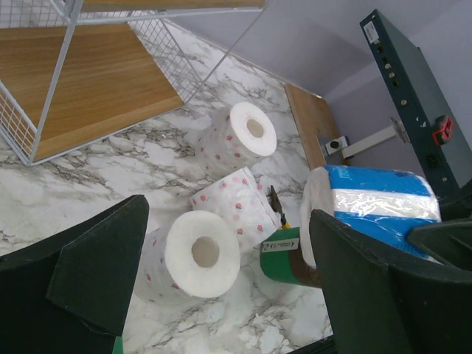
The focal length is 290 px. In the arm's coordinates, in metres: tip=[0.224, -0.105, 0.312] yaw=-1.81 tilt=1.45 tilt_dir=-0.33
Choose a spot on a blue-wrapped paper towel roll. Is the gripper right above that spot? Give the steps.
Blue-wrapped paper towel roll: at (382, 203)
Where the gripper would land: (79, 295)
Offset right in the image: about 0.165 m
Offset up in the image: about 0.055 m
Image right, in the arm's axes = (cos(yaw), sin(yaw)) = (cos(-1.81), sin(-1.81)) = (-0.237, -0.972)
Image up, in the arm's axes = (-sin(yaw), cos(yaw)) = (0.972, -0.237)
Move = offset right * image right + offset up * image up = 0.165 * (-0.237, -0.972) + 0.055 * (0.972, -0.237) = (0.014, -0.173) m
New position = tip + move = (0.224, -0.105) + (0.014, -0.173) = (0.238, -0.278) m
Length of the move = sqrt(0.014^2 + (-0.173)^2) = 0.174 m
Lined up (within 0.02 m)? 0.174 >= 0.02, so no
